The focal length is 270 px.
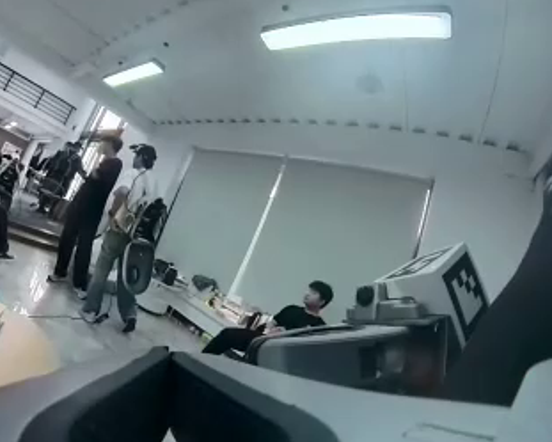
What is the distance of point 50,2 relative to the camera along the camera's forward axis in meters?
1.754

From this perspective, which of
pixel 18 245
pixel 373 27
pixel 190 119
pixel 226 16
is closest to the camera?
pixel 373 27

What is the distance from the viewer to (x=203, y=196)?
4.059 metres

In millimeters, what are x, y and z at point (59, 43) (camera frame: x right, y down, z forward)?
(-2778, -2629, 2501)

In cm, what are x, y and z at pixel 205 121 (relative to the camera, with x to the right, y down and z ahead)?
(-108.2, -165.3, 418.3)

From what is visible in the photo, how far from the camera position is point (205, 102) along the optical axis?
353.2 centimetres

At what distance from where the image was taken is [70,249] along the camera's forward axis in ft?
7.625

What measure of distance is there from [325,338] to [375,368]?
0.040 meters

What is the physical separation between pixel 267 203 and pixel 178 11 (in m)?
2.450

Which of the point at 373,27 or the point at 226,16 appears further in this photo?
the point at 226,16

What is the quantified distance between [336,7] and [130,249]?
256.4 cm

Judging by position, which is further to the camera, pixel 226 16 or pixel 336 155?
pixel 336 155

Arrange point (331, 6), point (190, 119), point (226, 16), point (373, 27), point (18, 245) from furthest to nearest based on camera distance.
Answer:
point (190, 119), point (18, 245), point (226, 16), point (331, 6), point (373, 27)

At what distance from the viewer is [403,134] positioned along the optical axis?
3.009 metres

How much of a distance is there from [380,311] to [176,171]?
4.459 m

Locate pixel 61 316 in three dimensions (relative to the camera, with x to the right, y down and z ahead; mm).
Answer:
(-1672, 827, 1624)

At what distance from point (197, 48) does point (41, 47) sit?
2.623 m

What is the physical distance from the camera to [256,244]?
11.501 feet

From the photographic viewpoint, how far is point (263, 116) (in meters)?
3.563

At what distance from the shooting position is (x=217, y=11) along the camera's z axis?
6.281 feet

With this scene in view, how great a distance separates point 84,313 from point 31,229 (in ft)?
7.074

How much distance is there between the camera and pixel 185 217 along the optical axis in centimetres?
405.6

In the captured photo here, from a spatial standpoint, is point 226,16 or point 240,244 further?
point 240,244
